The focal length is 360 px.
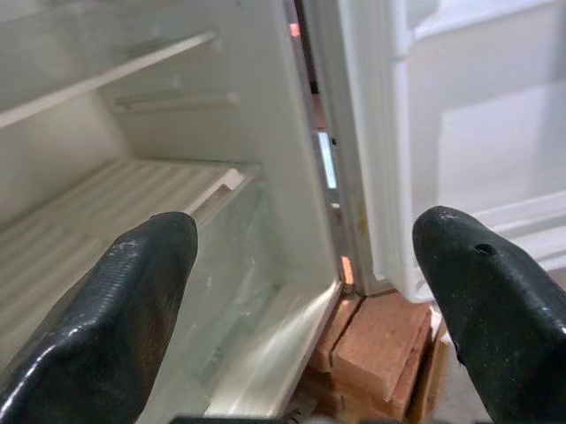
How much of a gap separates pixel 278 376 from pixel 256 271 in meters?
0.154

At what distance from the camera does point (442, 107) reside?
432mm

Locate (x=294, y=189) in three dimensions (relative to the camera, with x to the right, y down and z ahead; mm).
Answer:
(14, -35, 516)

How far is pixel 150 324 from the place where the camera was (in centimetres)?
7.0

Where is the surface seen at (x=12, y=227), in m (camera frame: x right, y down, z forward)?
(-0.357, 0.017, 0.466)

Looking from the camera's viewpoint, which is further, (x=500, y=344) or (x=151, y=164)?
(x=151, y=164)

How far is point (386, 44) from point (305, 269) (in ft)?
1.277

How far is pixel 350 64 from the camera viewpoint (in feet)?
1.223

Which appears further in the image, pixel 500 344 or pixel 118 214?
pixel 118 214

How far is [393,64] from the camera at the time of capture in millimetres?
315

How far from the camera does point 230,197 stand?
46.1 cm

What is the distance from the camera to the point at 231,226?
1.586ft

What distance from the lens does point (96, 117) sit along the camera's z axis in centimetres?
57.6

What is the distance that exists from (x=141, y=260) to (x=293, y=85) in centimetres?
39.2

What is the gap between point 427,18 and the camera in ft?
1.082

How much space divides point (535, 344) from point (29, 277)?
1.427 feet

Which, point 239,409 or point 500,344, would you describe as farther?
point 239,409
